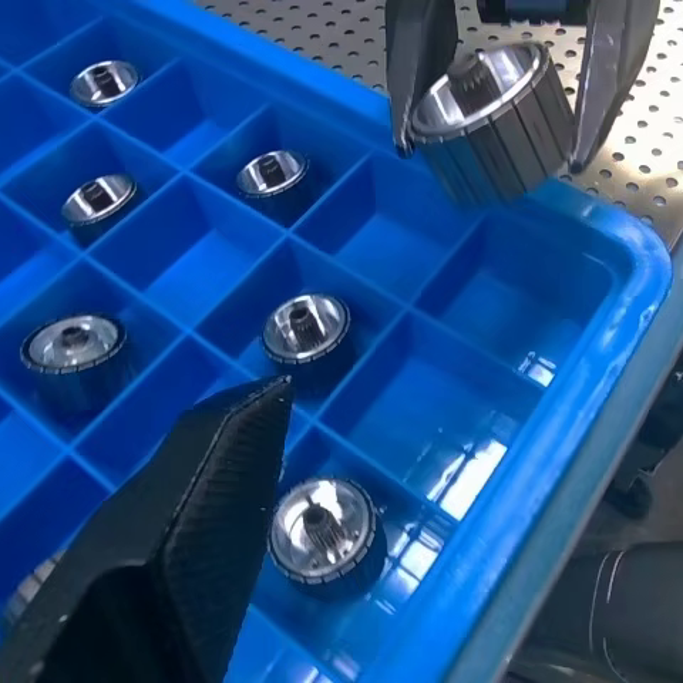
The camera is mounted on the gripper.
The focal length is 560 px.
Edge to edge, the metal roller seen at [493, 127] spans 3.7 cm.
